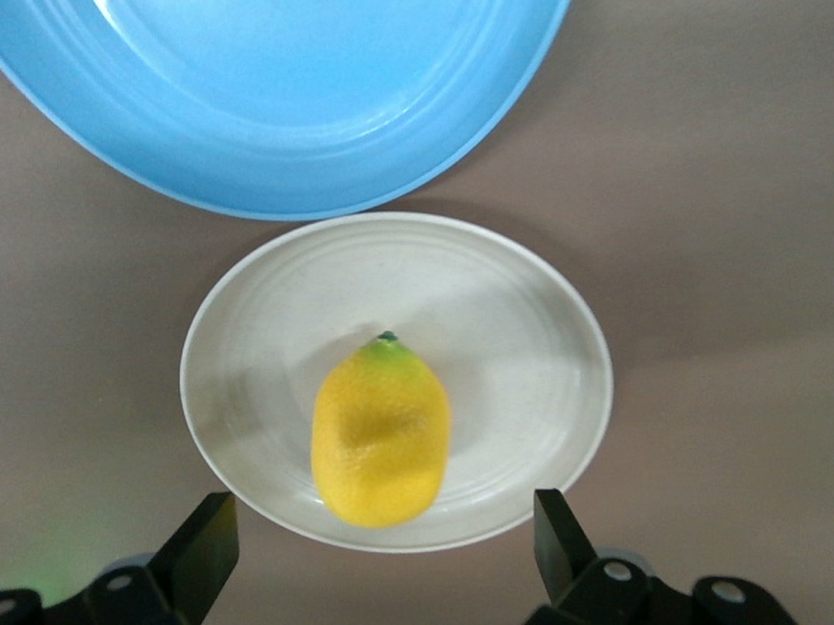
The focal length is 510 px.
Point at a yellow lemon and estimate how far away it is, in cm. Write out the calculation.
Location: (381, 436)
Edge pixels: (380, 335), (380, 527)
Span in pixels = 527 - 335 = 192 px
Real span ≈ 8.1 cm
Depth = focal length * real span / span in pixels = 510 * 8.1 / 192 = 21.5 cm
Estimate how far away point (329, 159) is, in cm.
18.8
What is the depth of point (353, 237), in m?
0.202
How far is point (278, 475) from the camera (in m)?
0.262
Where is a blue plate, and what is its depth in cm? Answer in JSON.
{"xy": [287, 91], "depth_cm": 18.0}
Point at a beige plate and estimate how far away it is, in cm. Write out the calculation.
Location: (547, 326)
Edge pixels: (180, 382), (613, 382)
Span in pixels = 613 - 180 = 433 px
Real span ≈ 19.0 cm
Depth = focal length * real span / span in pixels = 510 * 19.0 / 433 = 22.4 cm
